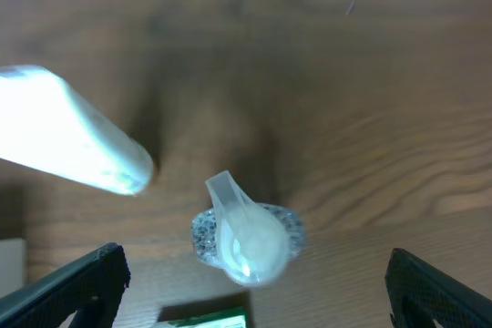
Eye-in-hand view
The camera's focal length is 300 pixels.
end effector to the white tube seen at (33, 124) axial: 5.0 centimeters
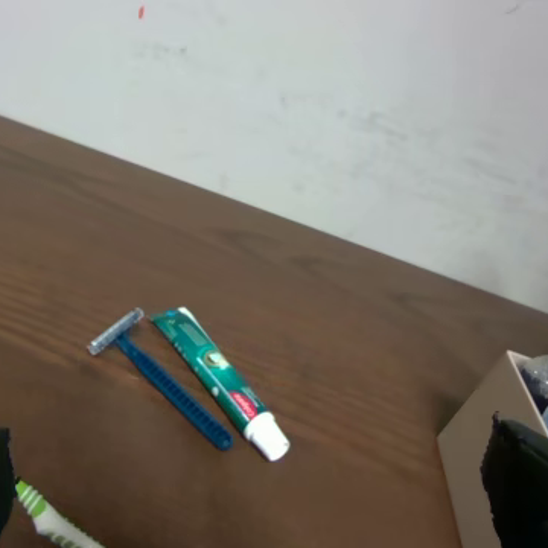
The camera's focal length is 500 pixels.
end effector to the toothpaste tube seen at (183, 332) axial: 23.5 centimeters
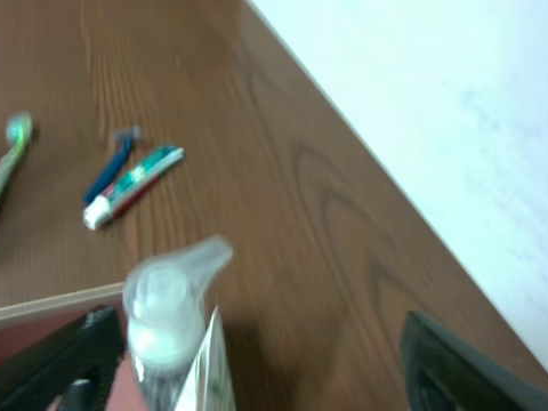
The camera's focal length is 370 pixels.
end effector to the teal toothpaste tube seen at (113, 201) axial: 27.6 centimeters
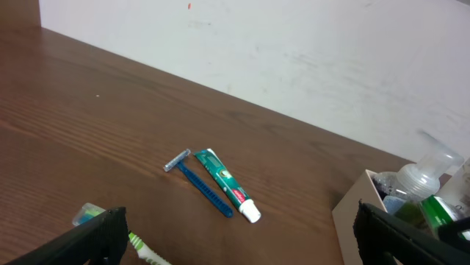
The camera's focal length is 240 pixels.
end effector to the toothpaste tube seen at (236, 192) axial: 18.0 centimeters
